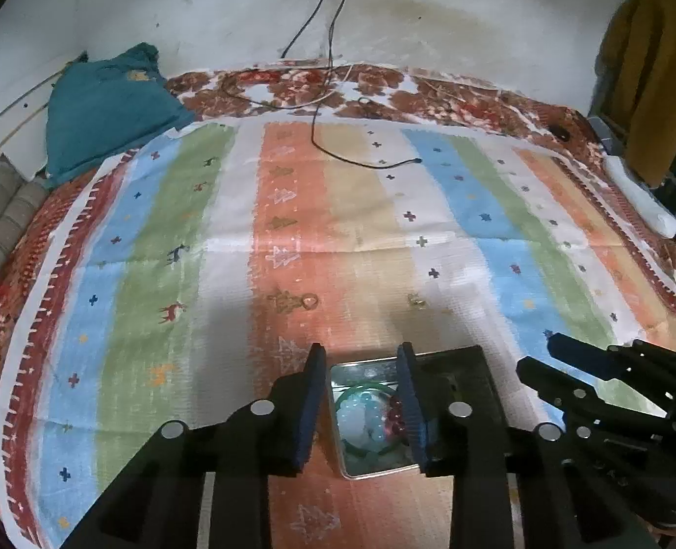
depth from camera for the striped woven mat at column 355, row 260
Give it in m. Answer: 0.384
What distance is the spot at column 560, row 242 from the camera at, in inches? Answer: 18.0
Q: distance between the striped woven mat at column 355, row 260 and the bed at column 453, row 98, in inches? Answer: 30.1
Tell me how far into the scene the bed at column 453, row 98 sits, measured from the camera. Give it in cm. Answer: 79.7
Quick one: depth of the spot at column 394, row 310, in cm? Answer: 34.2
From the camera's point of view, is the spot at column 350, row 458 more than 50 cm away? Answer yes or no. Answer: no
